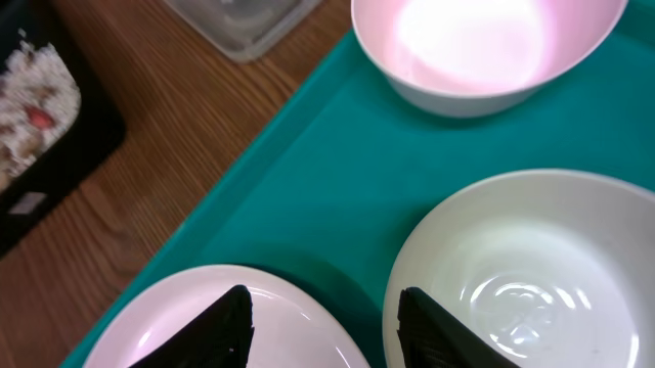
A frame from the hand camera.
1. Would a small pan to the left move the pink bowl near (467, 54) closer to the edge of the picture?
yes
2. Would pulling the pink bowl near (467, 54) to the left bring it closer to the centre of the photo?
yes
